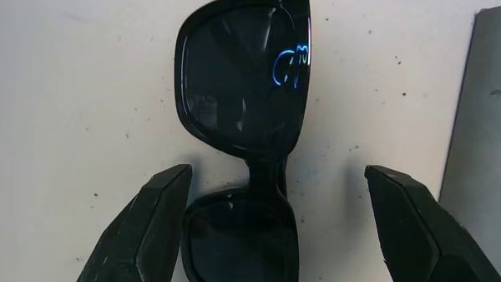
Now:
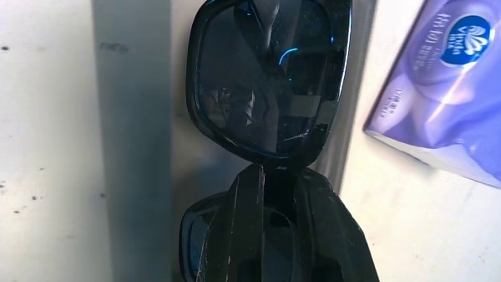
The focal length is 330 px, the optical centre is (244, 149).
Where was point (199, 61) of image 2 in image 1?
moved
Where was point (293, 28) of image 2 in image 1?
moved
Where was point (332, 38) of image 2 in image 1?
moved
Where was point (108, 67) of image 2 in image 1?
[483, 116]
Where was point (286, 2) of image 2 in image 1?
moved
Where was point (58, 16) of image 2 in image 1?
[437, 78]
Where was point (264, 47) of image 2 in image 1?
moved
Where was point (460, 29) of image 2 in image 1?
out of view
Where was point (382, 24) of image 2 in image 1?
out of view
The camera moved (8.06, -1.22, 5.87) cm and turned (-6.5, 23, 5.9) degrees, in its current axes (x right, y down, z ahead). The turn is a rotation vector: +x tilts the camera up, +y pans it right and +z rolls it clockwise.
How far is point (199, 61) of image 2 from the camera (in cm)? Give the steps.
In image 1: it moved, so can't triangulate
Estimated depth ≈ 11.6 cm
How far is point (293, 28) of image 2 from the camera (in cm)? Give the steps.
In image 1: it moved, so can't triangulate
Estimated depth ≈ 10.6 cm
